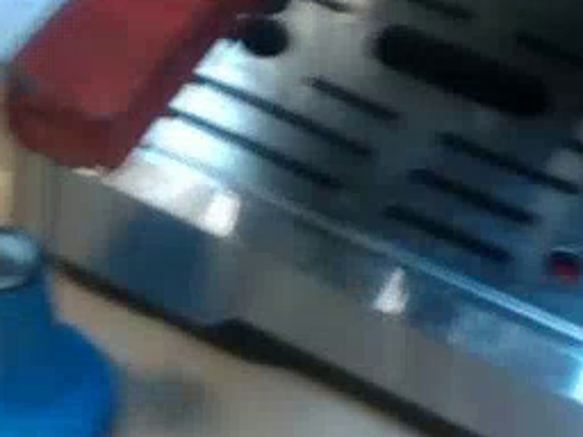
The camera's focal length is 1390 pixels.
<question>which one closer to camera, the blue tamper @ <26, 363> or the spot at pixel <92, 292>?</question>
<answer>The blue tamper @ <26, 363>.</answer>
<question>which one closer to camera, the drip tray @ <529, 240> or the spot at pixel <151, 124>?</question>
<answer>The spot at pixel <151, 124>.</answer>
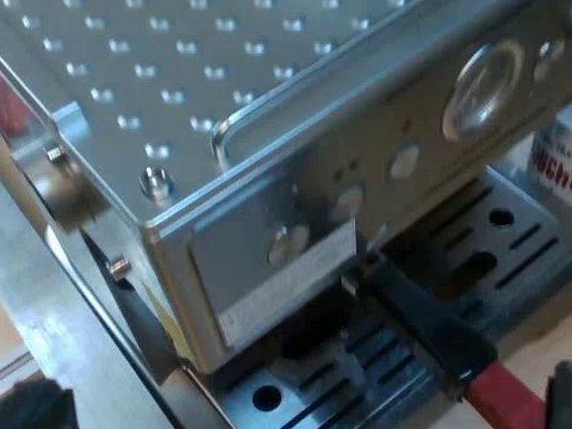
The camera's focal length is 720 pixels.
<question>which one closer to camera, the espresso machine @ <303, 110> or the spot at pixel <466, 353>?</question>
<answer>The espresso machine @ <303, 110>.</answer>
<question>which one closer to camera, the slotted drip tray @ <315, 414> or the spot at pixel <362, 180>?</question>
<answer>The spot at pixel <362, 180>.</answer>
